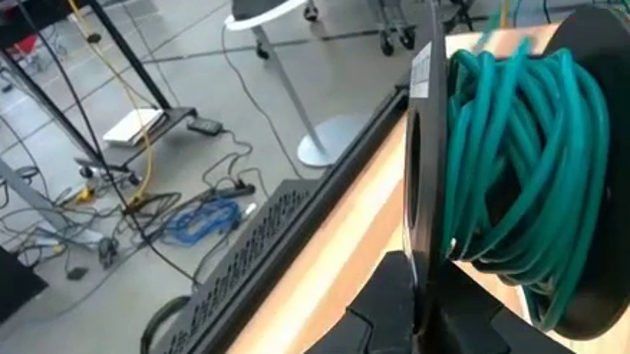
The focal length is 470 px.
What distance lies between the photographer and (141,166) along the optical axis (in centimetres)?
264.4

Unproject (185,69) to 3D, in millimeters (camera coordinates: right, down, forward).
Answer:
(-999, -844, 3825)

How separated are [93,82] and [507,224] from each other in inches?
170.45

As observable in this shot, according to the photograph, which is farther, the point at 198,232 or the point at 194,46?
the point at 194,46

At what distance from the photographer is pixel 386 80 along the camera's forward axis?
2274 mm

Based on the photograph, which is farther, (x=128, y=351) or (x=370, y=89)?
(x=370, y=89)

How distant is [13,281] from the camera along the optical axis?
2.104 meters

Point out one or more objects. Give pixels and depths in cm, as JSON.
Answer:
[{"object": "spool", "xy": [584, 187], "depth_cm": 8.6}]

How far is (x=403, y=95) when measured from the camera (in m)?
0.546

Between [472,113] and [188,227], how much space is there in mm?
1975

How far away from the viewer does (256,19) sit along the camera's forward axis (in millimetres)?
1604

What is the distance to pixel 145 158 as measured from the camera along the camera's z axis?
105.30 inches

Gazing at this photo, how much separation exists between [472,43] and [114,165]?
239.6 cm

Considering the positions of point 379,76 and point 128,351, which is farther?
point 379,76

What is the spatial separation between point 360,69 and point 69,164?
1958mm

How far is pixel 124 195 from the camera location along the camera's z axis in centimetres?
250.6

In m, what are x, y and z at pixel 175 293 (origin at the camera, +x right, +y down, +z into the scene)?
(-0.491, 0.417, 1.718)

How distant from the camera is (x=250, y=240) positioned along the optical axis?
2.589ft
